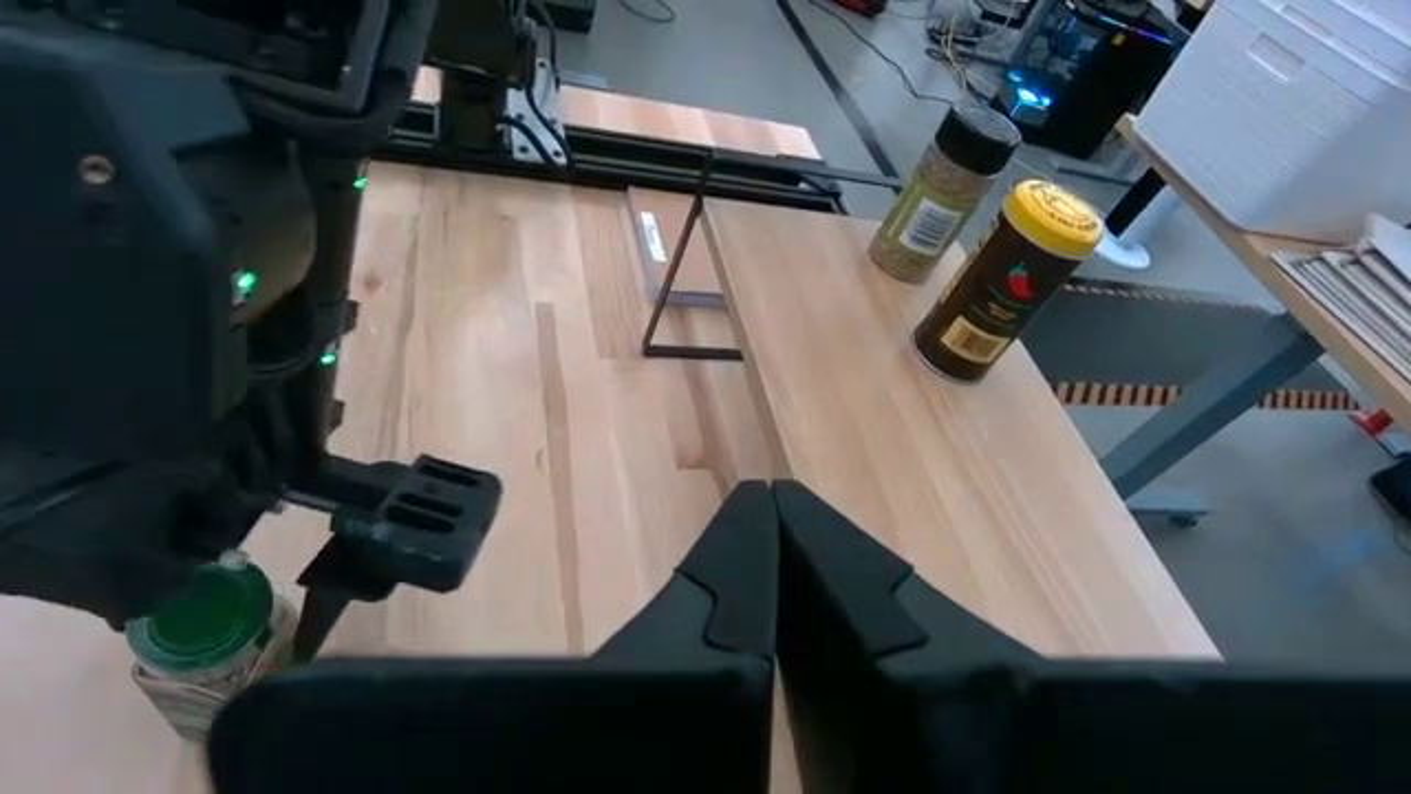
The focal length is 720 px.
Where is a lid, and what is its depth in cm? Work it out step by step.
Location: (1054, 219)
Endpoints: (1011, 193), (1096, 244)
Size in pixels = sqrt((1096 - 1011)^2 + (244 - 193)^2) = 99 px
True size: about 4.9 cm
Distance = focal length * true size / size in pixels = 720 * 4.9 / 99 = 35.6 cm
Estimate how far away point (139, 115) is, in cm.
12.5
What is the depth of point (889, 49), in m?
3.476
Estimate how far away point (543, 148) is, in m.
0.669
